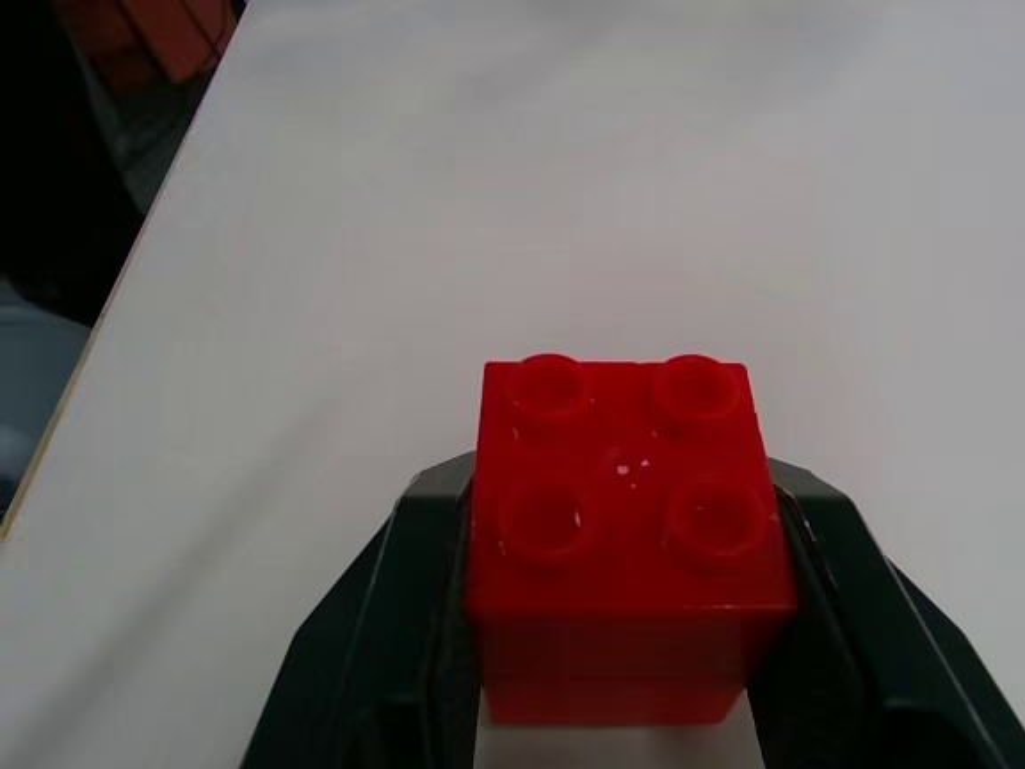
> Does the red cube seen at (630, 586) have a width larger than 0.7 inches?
Yes
